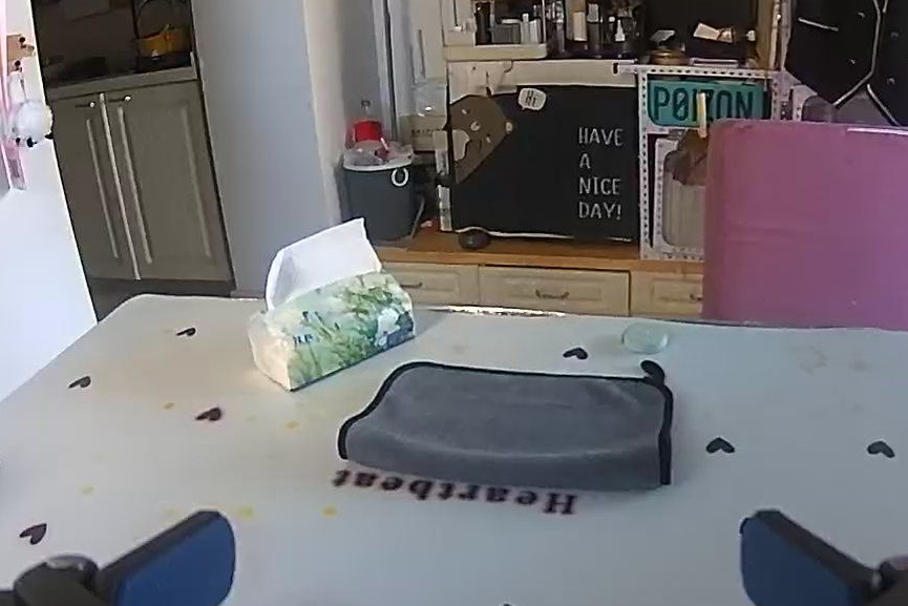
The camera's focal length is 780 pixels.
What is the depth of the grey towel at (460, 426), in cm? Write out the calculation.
Physical size ≈ 29.3 cm
Opposite edges: (343, 425), (670, 428)
Size in pixels = √((670 − 343)² + (428 − 425)²) = 327 px
Distance = focal length × physical size ÷ size in pixels = 780 × 29.3 ÷ 327 = 69.9 cm
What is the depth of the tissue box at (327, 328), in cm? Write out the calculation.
Physical size ≈ 18.7 cm
Opposite edges: (254, 360), (406, 295)
Size in pixels = √((406 − 254)² + (360 − 295)²) = 165 px
Distance = focal length × physical size ÷ size in pixels = 780 × 18.7 ÷ 165 = 88.4 cm
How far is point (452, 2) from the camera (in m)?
2.293
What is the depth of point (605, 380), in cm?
79.1
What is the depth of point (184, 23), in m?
2.413
